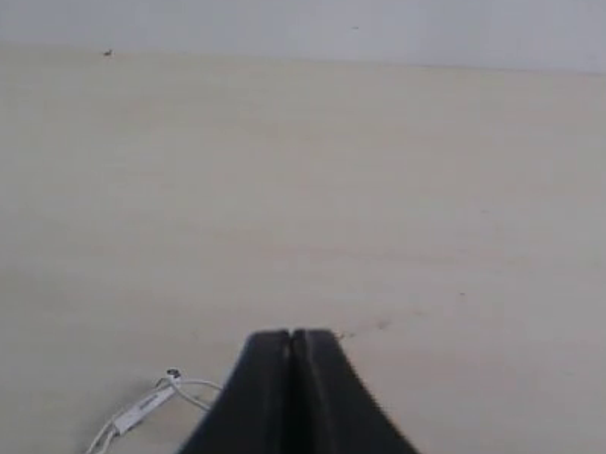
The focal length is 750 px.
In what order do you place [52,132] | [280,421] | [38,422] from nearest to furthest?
[280,421] < [38,422] < [52,132]

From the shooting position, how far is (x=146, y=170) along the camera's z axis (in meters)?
0.517

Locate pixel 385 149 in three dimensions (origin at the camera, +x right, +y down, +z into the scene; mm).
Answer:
(60, -57, 547)

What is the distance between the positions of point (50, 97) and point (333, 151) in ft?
0.800

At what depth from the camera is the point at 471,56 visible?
0.662 m

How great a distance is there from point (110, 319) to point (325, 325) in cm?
11.3

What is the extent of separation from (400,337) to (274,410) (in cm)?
30.3

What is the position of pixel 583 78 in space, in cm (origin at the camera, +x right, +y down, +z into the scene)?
(24.4, -13.0, 65.5)

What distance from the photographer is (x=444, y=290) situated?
0.419 m

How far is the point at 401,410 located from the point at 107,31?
1.559 ft

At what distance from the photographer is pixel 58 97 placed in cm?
60.8

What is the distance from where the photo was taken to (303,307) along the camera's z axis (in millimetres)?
405

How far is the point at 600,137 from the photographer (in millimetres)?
567

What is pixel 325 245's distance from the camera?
450 millimetres

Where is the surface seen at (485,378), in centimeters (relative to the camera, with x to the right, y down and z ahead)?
(8.7, 7.2, 36.6)

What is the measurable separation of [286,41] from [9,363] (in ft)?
1.315

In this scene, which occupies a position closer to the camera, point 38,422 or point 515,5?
point 38,422

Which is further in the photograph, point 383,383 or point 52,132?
point 52,132

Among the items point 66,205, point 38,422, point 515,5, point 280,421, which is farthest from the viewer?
point 515,5

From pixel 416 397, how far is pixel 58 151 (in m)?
0.322

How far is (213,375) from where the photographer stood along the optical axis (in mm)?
364

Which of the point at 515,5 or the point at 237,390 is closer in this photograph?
the point at 237,390

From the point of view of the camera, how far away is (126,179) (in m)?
0.506
